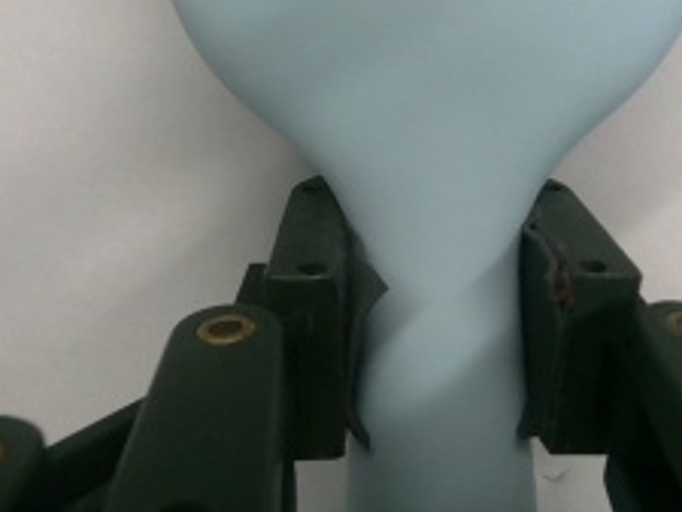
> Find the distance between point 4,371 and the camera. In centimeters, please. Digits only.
11.9
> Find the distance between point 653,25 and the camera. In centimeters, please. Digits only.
7.5
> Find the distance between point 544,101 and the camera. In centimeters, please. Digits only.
7.7
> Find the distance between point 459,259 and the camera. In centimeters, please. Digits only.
8.1
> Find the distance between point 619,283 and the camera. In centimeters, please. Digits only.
7.0
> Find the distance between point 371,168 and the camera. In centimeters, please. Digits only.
8.0
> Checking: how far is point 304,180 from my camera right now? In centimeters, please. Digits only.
11.7
